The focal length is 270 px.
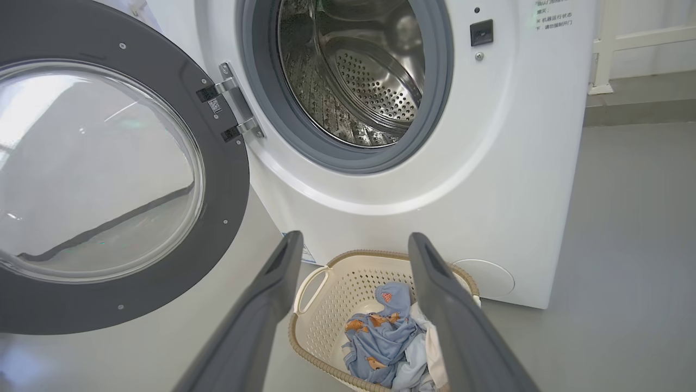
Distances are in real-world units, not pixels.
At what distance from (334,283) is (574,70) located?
47.7cm

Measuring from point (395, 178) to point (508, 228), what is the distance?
17.8 cm

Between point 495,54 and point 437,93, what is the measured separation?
70mm

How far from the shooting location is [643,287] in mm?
436

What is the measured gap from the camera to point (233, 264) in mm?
853

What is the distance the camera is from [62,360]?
0.718 metres

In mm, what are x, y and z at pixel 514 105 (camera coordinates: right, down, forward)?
(176, -93, 276)

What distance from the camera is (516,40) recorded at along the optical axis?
0.246 m

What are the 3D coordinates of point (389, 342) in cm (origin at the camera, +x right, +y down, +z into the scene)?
(6.8, 22.7, 41.2)

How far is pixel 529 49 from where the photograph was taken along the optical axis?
0.241 m

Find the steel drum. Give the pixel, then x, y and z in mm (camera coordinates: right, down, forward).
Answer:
(358, 76), at (34, -303, 681)

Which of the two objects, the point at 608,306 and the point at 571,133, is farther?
the point at 608,306

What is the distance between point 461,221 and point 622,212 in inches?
18.83

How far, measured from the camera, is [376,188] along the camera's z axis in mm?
471

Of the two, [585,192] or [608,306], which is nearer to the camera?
[608,306]

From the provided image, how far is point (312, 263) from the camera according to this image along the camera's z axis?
0.732 metres

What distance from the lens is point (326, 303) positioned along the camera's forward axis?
517mm

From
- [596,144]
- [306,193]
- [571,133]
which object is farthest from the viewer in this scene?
[596,144]
